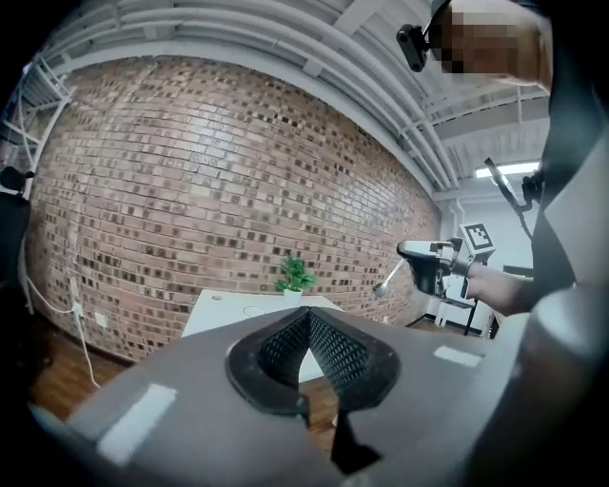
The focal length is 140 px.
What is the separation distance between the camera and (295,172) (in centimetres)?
91.1

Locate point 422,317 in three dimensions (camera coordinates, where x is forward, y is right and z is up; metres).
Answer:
(2.297, 2.397, -1.596)

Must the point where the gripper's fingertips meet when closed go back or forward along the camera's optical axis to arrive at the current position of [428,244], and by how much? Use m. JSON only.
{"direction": "forward", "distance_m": 0.116}

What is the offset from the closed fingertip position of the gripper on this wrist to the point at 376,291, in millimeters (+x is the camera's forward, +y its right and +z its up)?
(149, 130, -48)

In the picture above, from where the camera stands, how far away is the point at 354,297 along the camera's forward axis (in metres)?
1.242

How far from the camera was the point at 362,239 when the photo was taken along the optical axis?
1.232 meters

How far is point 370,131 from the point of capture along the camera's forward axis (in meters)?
1.259

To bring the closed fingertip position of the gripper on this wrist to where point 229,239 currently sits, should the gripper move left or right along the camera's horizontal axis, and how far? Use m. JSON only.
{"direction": "left", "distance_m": 0.438}

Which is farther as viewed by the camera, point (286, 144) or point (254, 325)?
point (286, 144)

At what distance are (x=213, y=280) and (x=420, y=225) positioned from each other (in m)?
2.570

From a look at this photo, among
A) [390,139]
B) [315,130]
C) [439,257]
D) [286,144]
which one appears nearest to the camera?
[439,257]

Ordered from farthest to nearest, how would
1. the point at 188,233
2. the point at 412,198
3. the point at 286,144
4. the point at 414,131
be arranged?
the point at 412,198, the point at 414,131, the point at 286,144, the point at 188,233

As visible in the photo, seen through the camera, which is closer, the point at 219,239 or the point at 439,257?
the point at 439,257

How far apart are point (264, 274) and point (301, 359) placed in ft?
2.671

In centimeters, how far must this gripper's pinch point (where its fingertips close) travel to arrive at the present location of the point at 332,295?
110.0

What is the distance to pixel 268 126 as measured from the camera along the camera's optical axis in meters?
0.800

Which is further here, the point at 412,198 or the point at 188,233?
the point at 412,198

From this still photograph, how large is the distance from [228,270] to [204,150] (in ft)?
2.336

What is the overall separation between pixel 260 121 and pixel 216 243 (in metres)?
0.831

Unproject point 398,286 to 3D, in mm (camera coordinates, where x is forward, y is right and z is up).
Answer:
(1623, 1182, -598)

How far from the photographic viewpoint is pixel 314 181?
38.55 inches

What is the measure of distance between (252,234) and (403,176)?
6.383ft

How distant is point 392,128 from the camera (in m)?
1.435

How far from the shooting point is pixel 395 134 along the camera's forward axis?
151.1 centimetres

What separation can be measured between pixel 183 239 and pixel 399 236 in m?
1.988

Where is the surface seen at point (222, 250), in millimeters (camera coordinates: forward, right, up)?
(738, -471, -57)

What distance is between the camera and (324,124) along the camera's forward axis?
993mm
